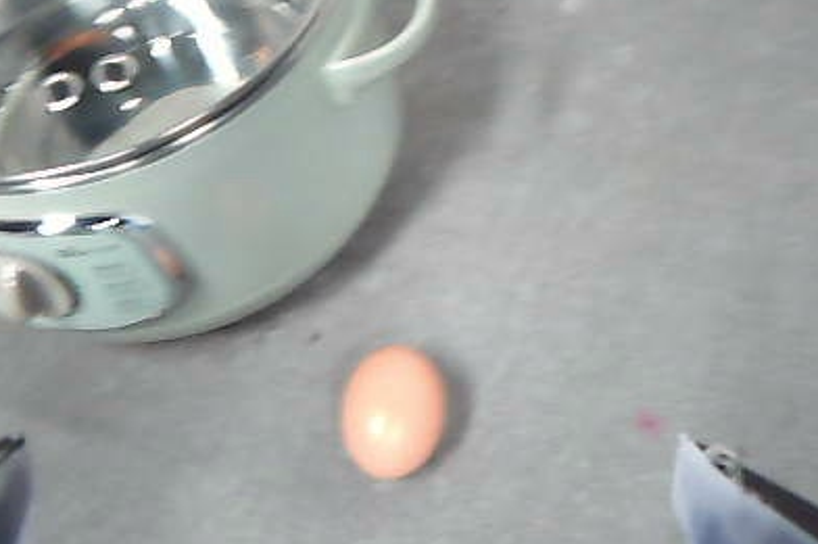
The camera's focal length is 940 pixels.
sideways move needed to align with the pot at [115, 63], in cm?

14.0 centimeters to the left

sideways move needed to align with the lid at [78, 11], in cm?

15.5 centimeters to the left

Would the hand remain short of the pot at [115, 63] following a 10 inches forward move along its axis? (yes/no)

yes

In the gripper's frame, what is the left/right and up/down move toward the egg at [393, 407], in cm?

0.8 centimeters to the right / 11.7 centimeters down

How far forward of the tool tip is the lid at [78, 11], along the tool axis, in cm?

40.0 centimeters

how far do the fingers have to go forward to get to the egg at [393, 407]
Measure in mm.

227 millimeters

